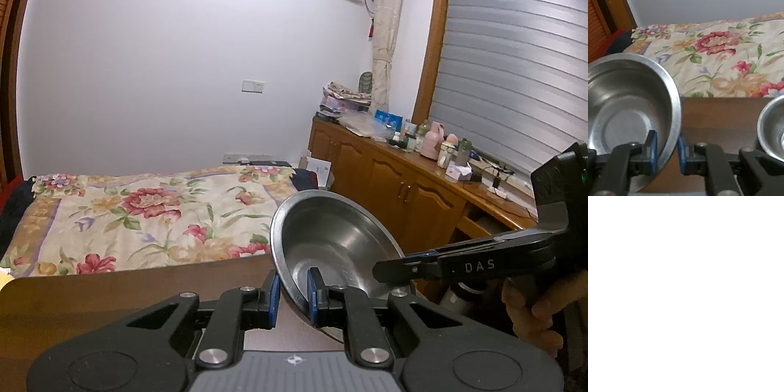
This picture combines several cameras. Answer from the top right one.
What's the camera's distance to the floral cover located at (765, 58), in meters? 0.904
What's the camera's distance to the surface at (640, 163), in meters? 0.096
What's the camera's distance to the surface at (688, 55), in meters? 1.099
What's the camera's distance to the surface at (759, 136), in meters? 0.260
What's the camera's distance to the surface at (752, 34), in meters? 1.091
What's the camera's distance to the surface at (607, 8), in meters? 1.243
